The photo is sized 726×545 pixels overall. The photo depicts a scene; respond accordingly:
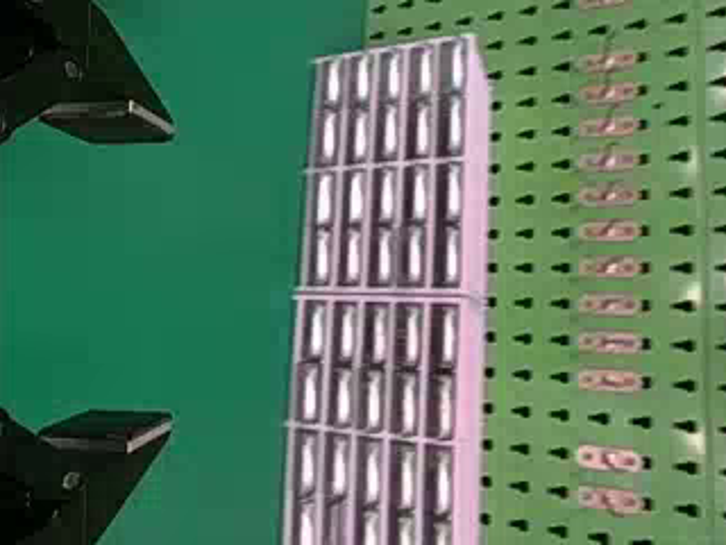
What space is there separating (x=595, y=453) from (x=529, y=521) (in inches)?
5.01

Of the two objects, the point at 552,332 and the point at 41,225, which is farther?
the point at 552,332

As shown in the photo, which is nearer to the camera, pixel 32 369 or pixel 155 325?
pixel 32 369

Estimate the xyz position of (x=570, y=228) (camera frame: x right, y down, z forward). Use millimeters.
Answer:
(289, -62, 665)

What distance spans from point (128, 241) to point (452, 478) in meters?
0.40

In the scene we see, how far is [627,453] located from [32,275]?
65.5cm

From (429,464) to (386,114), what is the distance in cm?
43.1

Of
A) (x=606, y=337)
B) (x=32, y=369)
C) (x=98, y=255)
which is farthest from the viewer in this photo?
(x=606, y=337)

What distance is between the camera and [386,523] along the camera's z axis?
554 millimetres

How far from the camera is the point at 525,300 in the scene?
692 millimetres

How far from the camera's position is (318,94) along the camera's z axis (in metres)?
0.67

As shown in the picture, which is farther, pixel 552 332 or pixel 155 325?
pixel 552 332

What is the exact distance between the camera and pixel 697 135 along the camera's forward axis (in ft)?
2.02

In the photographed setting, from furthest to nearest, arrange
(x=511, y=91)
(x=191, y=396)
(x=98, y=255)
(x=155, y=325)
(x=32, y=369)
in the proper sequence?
(x=511, y=91), (x=191, y=396), (x=155, y=325), (x=98, y=255), (x=32, y=369)

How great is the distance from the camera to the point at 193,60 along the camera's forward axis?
1.544 ft

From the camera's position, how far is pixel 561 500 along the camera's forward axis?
24.52 inches

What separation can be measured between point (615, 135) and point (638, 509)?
0.49 metres

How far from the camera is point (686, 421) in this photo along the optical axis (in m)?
0.58

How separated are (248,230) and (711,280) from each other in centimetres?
56.9

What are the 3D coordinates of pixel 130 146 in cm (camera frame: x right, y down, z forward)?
(-18.5, -10.1, 40.2)

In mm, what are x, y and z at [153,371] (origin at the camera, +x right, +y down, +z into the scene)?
(-178, 84, 426)

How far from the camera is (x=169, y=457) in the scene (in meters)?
0.44

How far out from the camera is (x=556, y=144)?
688 mm
